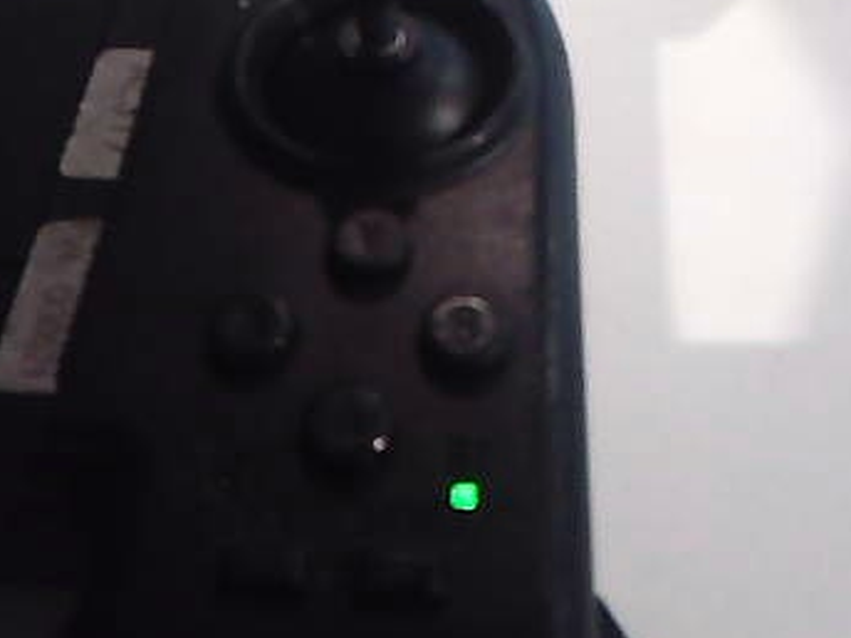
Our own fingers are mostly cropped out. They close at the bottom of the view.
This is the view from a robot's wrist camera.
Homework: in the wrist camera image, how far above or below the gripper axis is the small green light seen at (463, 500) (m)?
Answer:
0.020 m up
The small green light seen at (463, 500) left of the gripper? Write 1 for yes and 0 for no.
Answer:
0
